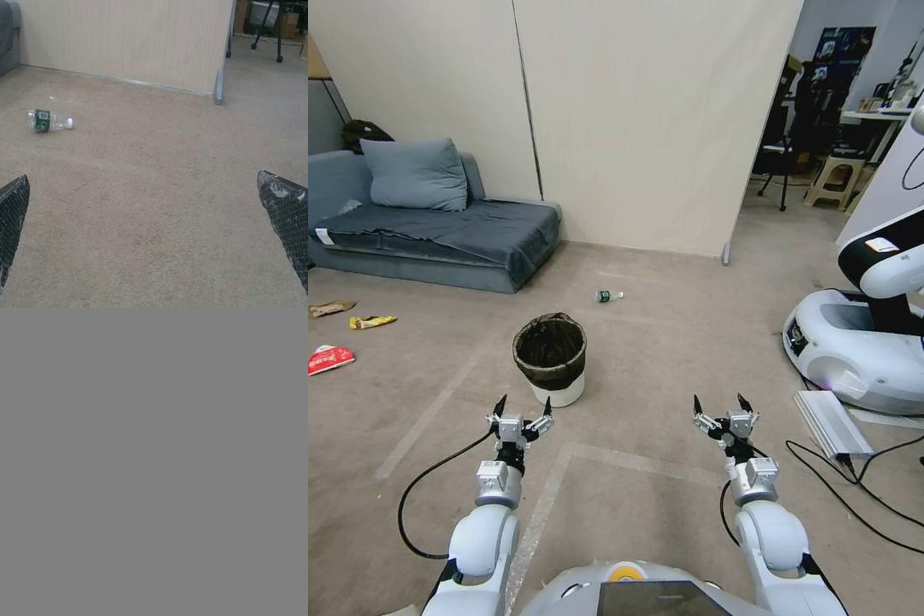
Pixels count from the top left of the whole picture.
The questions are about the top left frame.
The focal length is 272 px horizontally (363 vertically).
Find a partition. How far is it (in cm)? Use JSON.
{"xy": [118, 24], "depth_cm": 140.0}
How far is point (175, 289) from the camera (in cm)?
46.6
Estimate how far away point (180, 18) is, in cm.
130.7
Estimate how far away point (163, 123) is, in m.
1.09
